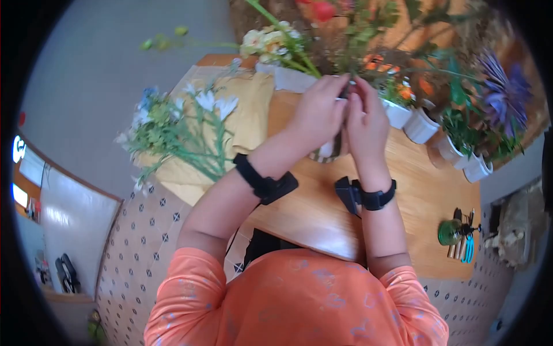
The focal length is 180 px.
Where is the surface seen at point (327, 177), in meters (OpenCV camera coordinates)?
(0.105, 0.016, 0.441)

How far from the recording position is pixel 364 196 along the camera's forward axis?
26.5 centimetres

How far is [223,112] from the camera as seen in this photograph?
17.83 inches

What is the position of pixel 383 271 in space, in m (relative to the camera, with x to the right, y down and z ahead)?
(0.174, 0.178, 0.240)

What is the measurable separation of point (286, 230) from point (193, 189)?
246 millimetres

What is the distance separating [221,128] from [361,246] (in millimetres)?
470

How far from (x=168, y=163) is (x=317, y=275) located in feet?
1.54

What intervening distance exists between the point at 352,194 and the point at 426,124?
0.36 metres

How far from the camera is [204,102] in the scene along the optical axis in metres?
0.47

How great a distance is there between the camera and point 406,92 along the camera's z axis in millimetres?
385

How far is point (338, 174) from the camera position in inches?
17.38

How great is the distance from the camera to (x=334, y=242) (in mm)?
372

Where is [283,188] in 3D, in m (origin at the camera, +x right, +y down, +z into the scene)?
(-0.003, 0.029, 0.293)

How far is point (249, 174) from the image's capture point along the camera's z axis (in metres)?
0.24

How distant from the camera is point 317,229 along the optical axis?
38.6 centimetres

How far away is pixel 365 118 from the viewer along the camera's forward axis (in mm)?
212
